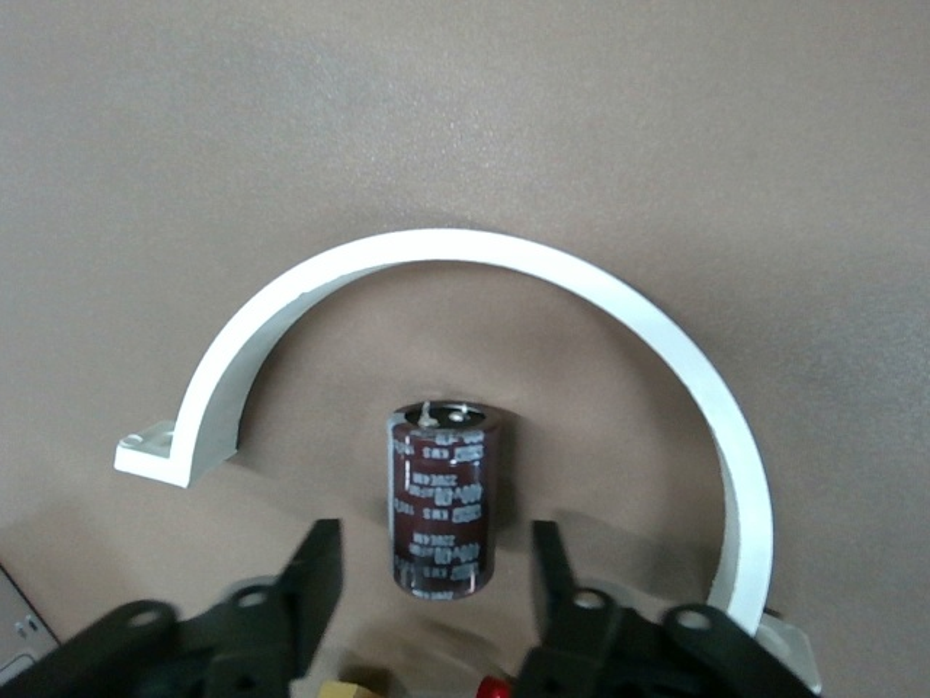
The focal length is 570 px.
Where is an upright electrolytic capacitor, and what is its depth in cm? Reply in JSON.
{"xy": [442, 499], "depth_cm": 14.0}
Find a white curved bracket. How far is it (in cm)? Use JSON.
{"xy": [480, 255], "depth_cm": 13.2}
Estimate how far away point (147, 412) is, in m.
0.187
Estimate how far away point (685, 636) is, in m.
0.102
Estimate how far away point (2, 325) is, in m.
0.191
